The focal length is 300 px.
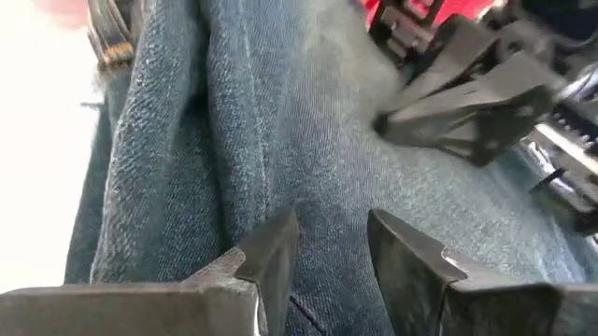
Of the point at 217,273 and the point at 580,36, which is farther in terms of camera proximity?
the point at 580,36

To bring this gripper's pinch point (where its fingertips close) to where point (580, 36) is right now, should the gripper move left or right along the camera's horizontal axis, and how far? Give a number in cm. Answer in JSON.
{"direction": "right", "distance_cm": 12.8}

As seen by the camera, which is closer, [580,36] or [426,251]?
[426,251]

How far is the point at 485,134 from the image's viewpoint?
0.158m

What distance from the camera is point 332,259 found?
11.5 centimetres

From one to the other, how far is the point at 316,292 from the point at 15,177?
0.126 meters

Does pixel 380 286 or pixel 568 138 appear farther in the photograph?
pixel 568 138

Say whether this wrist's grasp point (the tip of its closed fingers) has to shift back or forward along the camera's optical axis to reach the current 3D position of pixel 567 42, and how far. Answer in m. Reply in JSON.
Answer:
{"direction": "forward", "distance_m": 0.040}

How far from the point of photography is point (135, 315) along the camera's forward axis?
0.118 ft

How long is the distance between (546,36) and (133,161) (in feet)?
0.637

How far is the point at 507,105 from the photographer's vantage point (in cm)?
14.1

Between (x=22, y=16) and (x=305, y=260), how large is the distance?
6.90 inches

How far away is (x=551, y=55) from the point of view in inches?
5.89

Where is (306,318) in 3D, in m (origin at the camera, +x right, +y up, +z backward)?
(0.002, -0.051, -0.103)

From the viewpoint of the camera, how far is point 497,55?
154mm

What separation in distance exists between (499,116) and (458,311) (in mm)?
127

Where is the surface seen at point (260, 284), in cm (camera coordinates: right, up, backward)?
(-0.8, -2.3, -6.1)

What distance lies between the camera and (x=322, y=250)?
0.116 meters

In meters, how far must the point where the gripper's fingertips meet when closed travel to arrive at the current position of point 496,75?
0.110

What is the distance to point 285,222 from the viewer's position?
0.092 m

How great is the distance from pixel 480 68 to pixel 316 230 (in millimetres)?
125

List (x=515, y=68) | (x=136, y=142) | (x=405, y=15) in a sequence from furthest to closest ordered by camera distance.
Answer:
(x=405, y=15)
(x=515, y=68)
(x=136, y=142)

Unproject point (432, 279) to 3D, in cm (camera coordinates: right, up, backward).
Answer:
(2.7, -2.3, -6.3)

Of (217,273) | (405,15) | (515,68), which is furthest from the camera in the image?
(405,15)

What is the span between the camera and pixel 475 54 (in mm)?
157

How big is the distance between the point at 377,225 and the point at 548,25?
0.494ft

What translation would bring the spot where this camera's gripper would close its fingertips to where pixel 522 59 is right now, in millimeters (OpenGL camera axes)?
(95, 72, -33)
